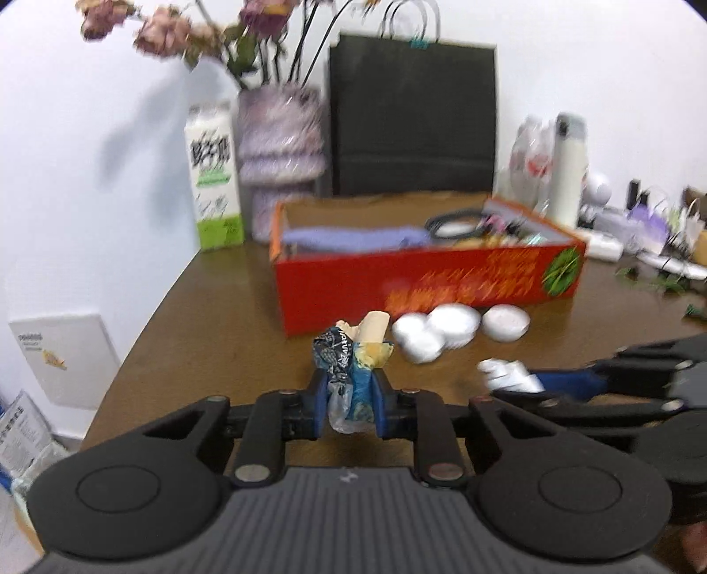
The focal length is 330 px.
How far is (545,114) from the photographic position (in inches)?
21.19

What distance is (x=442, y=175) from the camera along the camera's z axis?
473 mm

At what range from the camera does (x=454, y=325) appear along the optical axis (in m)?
0.260

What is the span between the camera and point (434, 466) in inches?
2.43

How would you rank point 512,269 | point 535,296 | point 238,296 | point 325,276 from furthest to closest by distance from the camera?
point 238,296, point 535,296, point 512,269, point 325,276

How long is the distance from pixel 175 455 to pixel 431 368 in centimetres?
20.5

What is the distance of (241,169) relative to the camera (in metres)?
0.447

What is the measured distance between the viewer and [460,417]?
91mm

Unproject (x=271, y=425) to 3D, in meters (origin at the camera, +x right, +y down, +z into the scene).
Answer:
(-0.020, 0.033, 0.078)

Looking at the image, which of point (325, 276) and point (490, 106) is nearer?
point (325, 276)

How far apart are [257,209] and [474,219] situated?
315 mm

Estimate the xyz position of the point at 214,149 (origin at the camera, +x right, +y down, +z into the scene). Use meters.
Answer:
(-0.202, -0.217, 0.425)

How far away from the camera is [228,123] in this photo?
1.364 feet

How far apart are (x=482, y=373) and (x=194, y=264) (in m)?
0.403

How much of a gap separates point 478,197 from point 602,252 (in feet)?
0.771

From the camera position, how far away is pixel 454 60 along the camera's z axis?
1.290 feet

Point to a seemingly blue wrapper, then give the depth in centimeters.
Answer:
[351, 357], 15.7 centimeters

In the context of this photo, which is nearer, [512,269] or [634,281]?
[512,269]
